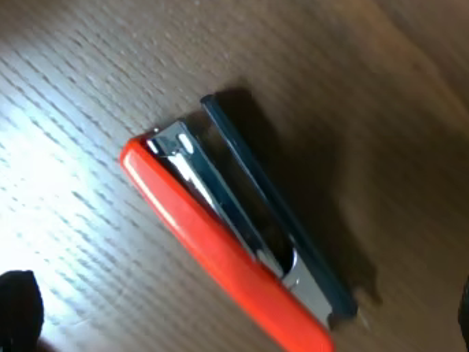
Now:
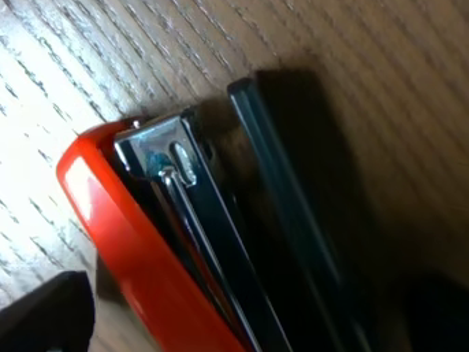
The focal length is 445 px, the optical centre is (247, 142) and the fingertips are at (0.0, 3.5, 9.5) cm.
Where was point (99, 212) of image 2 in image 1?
[145, 177]
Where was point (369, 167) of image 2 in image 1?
[285, 135]
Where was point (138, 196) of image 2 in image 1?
[164, 165]
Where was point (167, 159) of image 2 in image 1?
[176, 143]
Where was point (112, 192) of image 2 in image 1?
[151, 164]
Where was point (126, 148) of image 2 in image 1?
[154, 142]
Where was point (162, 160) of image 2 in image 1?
[173, 145]
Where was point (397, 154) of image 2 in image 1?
[299, 125]
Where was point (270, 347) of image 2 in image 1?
[247, 236]
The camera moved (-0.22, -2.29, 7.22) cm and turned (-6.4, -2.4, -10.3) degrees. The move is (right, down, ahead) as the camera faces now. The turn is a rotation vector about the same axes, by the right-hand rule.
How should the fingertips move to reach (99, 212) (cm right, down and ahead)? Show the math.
Same point in image 1: (145, 177)
Lens distortion: small
With the camera's turn undone = (145, 177) rotated by (6.4, 2.4, 10.3) degrees = (164, 110)
Disparity in y = 110 - 212 = -102 px
Pixels from centre = 110 - 142 = -32 px
Depth = (focal length × move down - pixels from centre × move ahead) / disparity = (445 × (-2.29) - (-32) × 7.22) / (-102) = (-1019.05 - (-231.04)) / (-102) = -788.01 / (-102) = 7.7 cm
Right of the camera = (x - centre x) × depth / focal length = (99 - 247) × 7.7 / 445 = -2.6 cm
Down from the camera = (y - centre y) × depth / focal length = (212 - 142) × 7.7 / 445 = 1.2 cm
From the fingertips = (right, down, depth) - fingertips = (-2.6, 1.2, 7.7) - (0.0, 3.5, 9.5) = (-2.6, -2.3, -1.8) cm
Between the fingers? no
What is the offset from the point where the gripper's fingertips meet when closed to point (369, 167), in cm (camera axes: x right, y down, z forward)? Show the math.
Same point in image 1: (285, 135)
Lens distortion: small
With the camera's turn undone = (285, 135) rotated by (6.4, 2.4, 10.3) degrees = (309, 94)
Disparity in y = 94 - 167 = -73 px
Pixels from centre = 94 - 142 = -48 px
Depth = (focal length × move down - pixels from centre × move ahead) / disparity = (445 × (-2.29) - (-48) × 7.22) / (-73) = (-1019.05 - (-346.56)) / (-73) = -672.49 / (-73) = 9.2 cm
Right of the camera = (x - centre x) × depth / focal length = (369 - 247) × 9.2 / 445 = 2.5 cm
Down from the camera = (y - centre y) × depth / focal length = (167 - 142) × 9.2 / 445 = 0.5 cm
From the fingertips = (right, down, depth) - fingertips = (2.5, 0.5, 9.2) - (0.0, 3.5, 9.5) = (2.5, -3.0, -0.3) cm
Between the fingers? no
